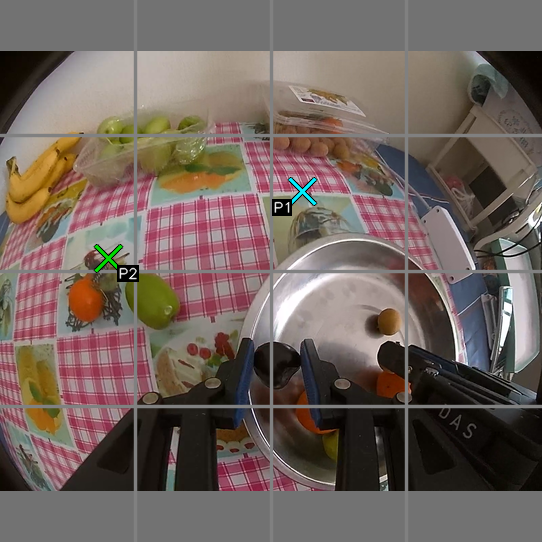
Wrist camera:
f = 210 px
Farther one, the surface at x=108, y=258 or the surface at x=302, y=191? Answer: the surface at x=302, y=191
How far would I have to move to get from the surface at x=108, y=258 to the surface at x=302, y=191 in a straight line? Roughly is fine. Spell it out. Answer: two hundred thirty millimetres
